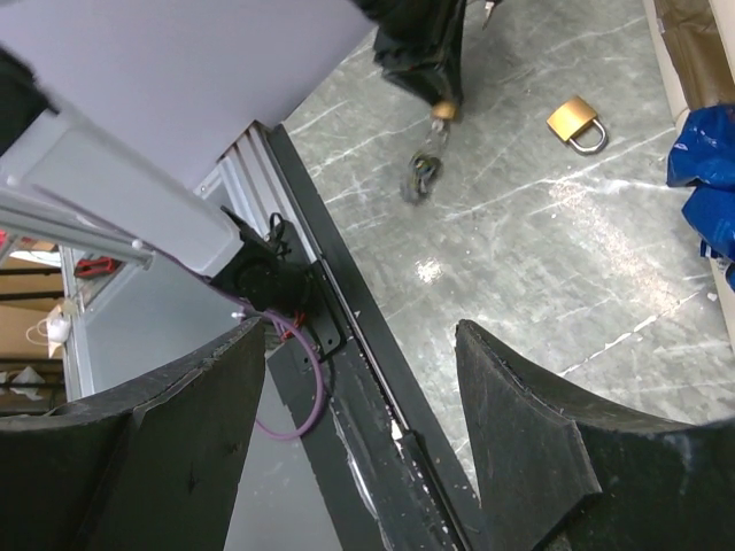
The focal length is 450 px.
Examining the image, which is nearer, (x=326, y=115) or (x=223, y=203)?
(x=326, y=115)

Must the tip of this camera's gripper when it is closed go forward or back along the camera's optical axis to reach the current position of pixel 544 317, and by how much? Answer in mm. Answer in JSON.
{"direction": "forward", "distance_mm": 263}

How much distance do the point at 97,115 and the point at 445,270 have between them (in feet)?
1.637

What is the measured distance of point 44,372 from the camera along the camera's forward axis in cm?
202.1

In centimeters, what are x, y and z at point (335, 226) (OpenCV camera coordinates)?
(-5.1, -5.9, 57.4)

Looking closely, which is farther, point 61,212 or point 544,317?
point 61,212

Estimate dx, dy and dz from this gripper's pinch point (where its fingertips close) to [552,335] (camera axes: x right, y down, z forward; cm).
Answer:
(16.5, 3.8, 25.6)

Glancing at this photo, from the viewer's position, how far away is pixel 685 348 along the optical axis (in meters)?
0.351

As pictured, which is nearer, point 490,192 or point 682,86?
point 682,86

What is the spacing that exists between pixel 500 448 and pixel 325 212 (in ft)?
1.690

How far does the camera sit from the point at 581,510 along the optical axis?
6.1 centimetres

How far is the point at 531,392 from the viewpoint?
0.284ft

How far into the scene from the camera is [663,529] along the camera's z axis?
0.153ft

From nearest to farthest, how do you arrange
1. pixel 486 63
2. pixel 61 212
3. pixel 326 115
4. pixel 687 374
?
pixel 687 374 → pixel 486 63 → pixel 326 115 → pixel 61 212

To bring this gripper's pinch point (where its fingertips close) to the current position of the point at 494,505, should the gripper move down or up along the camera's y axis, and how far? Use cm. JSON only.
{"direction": "down", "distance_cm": 3.4}

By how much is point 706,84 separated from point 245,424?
0.419 meters

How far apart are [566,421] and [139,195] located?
1.196 feet

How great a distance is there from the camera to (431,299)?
0.478 metres

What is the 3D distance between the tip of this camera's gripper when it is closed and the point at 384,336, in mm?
356

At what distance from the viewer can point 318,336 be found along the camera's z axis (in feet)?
1.758

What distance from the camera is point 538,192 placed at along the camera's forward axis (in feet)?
1.451

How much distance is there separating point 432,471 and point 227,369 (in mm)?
385

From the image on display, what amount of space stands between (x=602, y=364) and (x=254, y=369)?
1.108 feet

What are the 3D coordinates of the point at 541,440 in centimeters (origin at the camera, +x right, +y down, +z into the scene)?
(2.6, 2.7, 7.1)

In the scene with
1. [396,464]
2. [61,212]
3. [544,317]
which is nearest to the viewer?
[544,317]

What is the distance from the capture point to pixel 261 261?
1.523 feet

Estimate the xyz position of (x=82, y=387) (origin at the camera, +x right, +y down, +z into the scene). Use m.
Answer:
(-0.525, 0.205, 0.799)
